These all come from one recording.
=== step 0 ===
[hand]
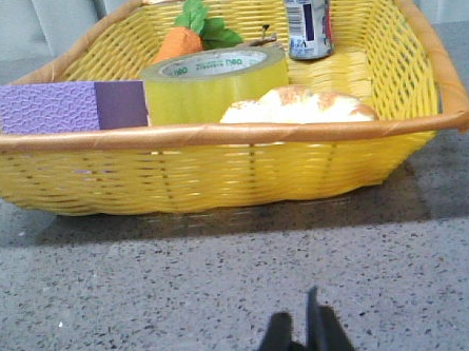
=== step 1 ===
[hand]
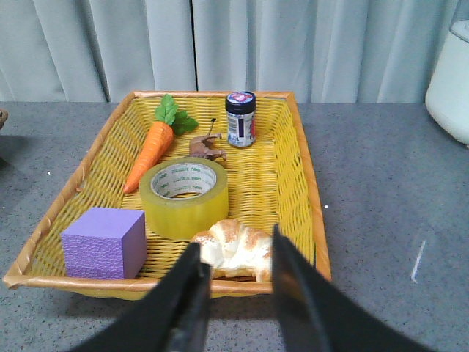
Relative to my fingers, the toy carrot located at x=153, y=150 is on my left.
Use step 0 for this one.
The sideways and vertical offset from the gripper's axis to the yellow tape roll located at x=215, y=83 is 0.05 metres left and 0.03 metres up.
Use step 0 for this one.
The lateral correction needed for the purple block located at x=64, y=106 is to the left.
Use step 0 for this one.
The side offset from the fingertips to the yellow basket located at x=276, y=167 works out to 0.01 metres left.
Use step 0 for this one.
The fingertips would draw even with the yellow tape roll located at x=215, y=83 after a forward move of 0.25 metres.
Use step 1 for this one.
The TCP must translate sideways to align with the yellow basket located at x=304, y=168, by 0.09 metres right.
